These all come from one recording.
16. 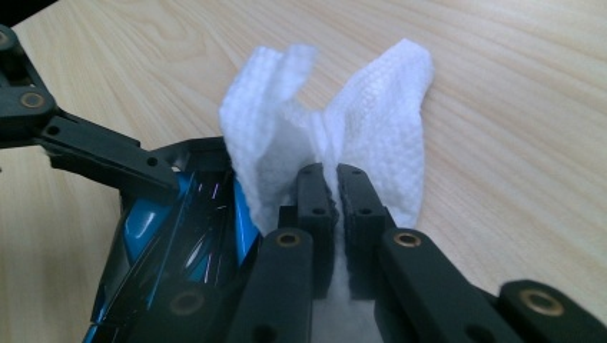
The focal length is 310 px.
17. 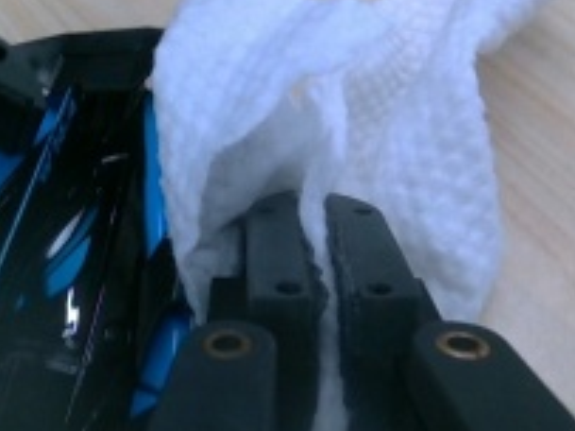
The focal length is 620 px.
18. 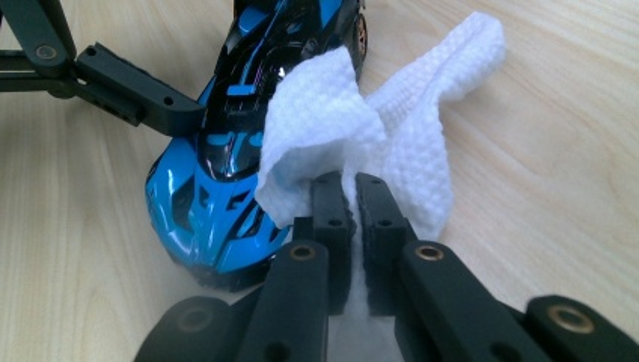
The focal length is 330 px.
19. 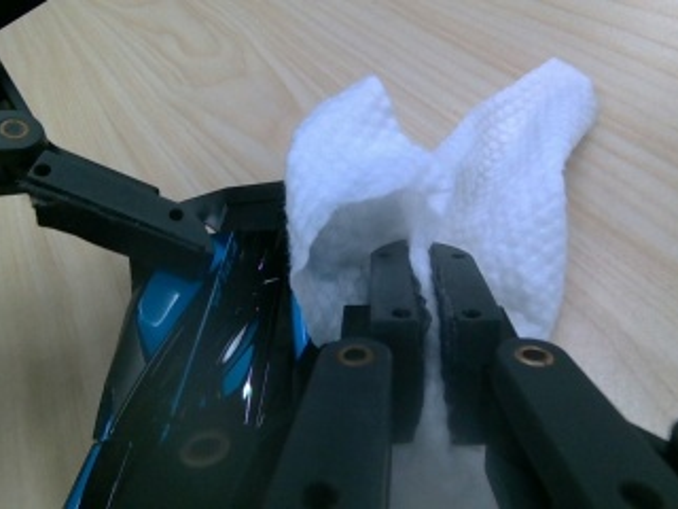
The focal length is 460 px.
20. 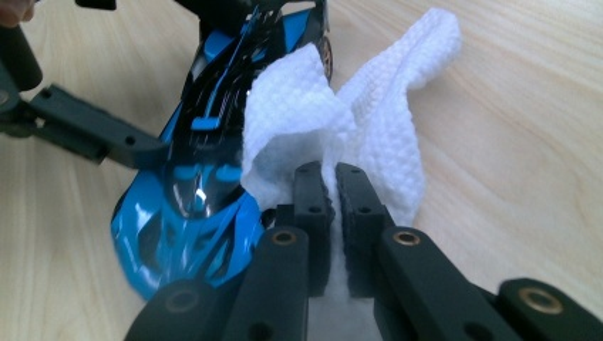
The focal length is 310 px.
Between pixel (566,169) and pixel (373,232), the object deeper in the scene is pixel (566,169).
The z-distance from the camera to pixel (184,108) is 12 cm.
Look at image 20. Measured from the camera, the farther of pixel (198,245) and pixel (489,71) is pixel (489,71).
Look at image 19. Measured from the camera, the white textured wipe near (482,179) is 11 cm away.
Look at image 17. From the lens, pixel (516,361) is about 6 cm away.
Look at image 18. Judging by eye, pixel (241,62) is 13 cm from the camera.
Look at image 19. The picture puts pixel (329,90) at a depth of 19 cm.
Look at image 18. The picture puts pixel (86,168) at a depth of 17 cm.
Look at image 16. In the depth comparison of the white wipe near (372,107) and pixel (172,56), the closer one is the white wipe near (372,107).
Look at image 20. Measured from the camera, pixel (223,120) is 11 cm away.
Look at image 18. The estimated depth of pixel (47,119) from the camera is 21 cm.
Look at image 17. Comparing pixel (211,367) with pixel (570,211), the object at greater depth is pixel (570,211).
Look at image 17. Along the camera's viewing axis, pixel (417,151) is 10 cm out.
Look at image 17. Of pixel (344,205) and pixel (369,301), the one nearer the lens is pixel (369,301).
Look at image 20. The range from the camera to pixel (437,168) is 12 cm.
